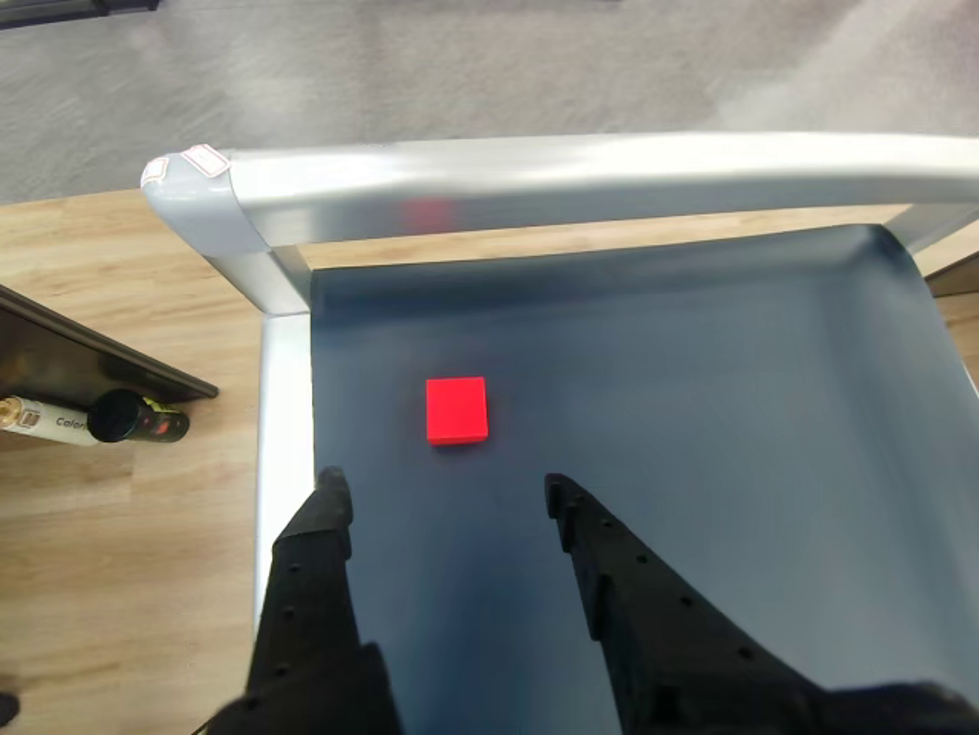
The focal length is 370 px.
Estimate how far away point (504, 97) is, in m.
1.329
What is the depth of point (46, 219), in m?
1.061
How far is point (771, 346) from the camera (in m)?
0.251
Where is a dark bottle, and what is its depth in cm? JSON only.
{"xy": [130, 418], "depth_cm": 76.3}
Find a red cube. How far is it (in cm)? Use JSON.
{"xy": [456, 411], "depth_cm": 18.9}
